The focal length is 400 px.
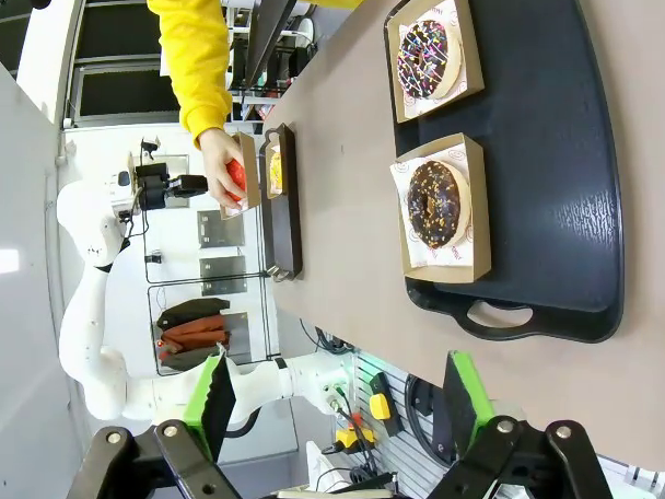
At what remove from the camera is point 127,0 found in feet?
12.113

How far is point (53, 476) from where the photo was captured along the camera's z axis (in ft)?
8.139

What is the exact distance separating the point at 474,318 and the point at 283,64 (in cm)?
336.3

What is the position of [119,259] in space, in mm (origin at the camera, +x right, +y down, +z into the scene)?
(-2324, 109, 3917)

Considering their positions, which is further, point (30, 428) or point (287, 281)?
point (30, 428)

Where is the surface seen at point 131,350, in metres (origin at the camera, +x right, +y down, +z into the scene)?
(-2.242, 1.128, 3.954)

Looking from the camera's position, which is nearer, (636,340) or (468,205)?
(636,340)

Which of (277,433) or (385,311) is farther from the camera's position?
(277,433)

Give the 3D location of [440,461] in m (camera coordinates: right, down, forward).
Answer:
(0.217, 0.425, 0.701)

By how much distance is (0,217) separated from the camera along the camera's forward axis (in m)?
2.314

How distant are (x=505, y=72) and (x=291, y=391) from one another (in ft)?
3.072

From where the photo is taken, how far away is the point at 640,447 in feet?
0.724

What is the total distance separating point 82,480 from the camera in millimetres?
68

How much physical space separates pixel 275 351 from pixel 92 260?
4.107 m

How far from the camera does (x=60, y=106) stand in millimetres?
3499

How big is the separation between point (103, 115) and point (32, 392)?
3.031 meters

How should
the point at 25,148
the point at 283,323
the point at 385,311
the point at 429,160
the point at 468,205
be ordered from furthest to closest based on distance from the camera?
1. the point at 283,323
2. the point at 25,148
3. the point at 385,311
4. the point at 429,160
5. the point at 468,205

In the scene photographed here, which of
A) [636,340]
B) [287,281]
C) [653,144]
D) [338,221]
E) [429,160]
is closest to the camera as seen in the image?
[653,144]

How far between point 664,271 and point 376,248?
0.432 meters

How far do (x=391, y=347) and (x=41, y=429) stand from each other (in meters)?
3.564

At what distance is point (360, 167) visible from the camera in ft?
2.102

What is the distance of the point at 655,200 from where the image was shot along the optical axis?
218mm

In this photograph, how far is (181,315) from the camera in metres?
4.104
